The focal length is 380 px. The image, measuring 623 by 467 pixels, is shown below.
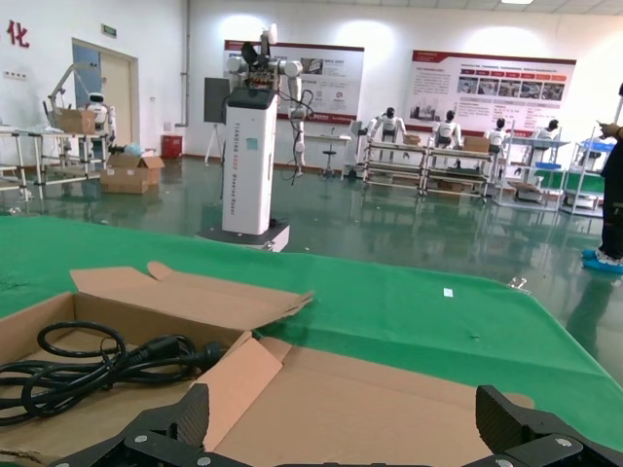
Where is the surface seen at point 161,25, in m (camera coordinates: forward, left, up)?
(6.359, 2.568, 3.540)

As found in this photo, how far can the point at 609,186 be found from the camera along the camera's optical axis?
3210mm

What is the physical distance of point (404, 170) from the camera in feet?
20.202

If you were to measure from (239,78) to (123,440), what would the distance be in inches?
107.17

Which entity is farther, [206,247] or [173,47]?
[173,47]

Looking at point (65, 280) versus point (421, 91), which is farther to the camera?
point (421, 91)

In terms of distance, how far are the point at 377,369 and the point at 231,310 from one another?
208 mm

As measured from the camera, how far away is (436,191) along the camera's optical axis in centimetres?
605.9

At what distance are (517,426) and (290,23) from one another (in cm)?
721.8

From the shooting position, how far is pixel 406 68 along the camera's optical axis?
6.272 meters

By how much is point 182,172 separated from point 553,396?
6.246 metres

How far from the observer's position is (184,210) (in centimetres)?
415.5

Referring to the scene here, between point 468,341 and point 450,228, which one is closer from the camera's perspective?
point 468,341

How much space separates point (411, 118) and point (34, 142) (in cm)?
540.9

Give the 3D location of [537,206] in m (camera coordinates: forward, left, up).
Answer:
(5.643, -3.343, 0.433)

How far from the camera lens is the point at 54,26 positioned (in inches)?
192.47

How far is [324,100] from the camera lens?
656.5 centimetres

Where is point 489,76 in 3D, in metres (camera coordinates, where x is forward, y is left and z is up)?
(6.033, -2.801, 2.546)

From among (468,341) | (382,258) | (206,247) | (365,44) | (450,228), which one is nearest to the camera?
(468,341)

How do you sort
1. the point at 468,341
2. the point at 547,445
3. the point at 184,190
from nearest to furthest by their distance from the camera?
the point at 547,445 < the point at 468,341 < the point at 184,190

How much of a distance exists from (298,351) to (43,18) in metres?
6.169

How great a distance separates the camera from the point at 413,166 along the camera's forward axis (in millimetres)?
6099

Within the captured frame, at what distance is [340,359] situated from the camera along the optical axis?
0.465 meters
